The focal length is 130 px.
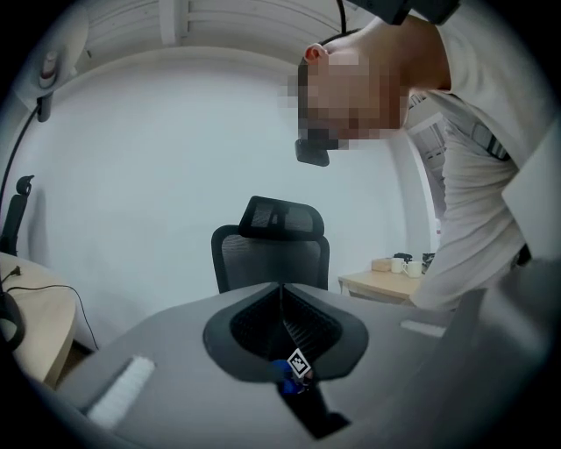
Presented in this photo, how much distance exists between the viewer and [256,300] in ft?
0.256

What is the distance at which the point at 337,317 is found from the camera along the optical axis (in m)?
0.058

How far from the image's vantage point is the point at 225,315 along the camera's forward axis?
5.9 cm

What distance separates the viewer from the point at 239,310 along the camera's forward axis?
0.210 feet

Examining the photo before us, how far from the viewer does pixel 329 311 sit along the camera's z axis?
0.213ft

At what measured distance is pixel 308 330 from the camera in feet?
0.244

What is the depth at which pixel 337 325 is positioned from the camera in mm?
54

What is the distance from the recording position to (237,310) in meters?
0.065
